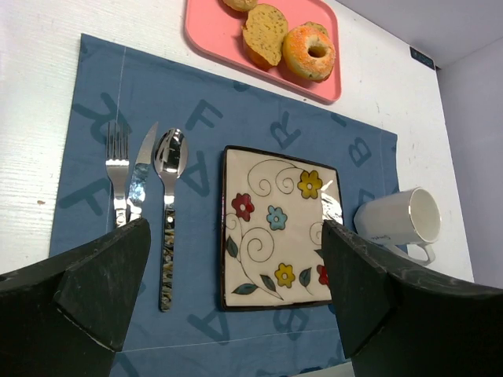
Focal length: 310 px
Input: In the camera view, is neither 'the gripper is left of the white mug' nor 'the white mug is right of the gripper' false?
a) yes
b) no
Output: a) yes
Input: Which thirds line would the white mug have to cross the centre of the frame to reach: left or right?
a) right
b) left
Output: b) left
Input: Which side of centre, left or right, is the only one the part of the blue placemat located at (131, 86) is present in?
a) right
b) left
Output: b) left
